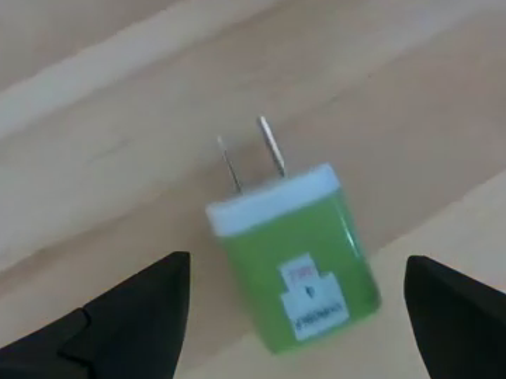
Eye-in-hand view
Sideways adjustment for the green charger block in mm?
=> 3 millimetres to the left
